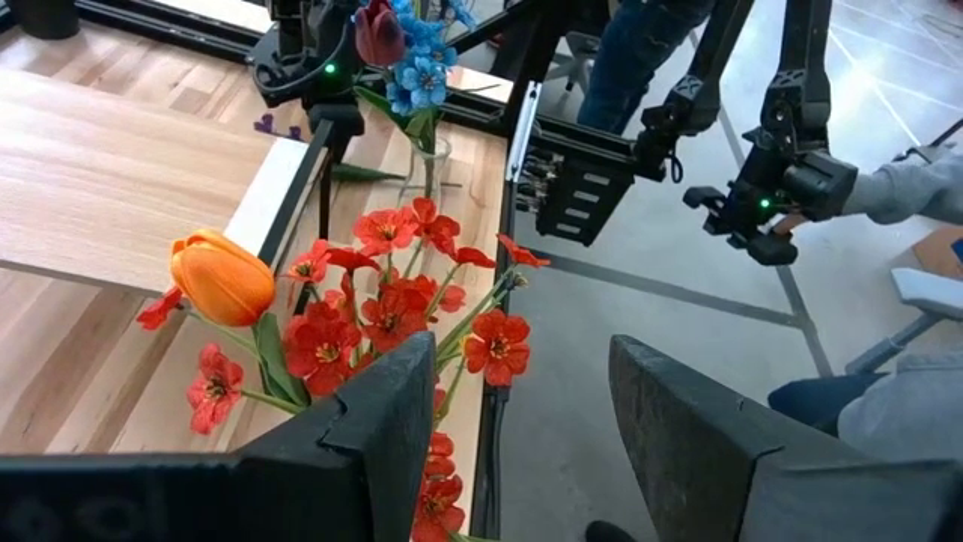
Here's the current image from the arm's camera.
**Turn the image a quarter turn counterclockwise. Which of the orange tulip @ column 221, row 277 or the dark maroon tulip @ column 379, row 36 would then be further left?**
the dark maroon tulip

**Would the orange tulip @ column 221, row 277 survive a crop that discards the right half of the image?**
yes

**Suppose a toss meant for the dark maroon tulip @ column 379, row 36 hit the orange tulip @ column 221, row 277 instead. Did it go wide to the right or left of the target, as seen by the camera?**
left

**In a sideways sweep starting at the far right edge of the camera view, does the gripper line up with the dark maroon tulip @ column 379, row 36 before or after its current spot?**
after

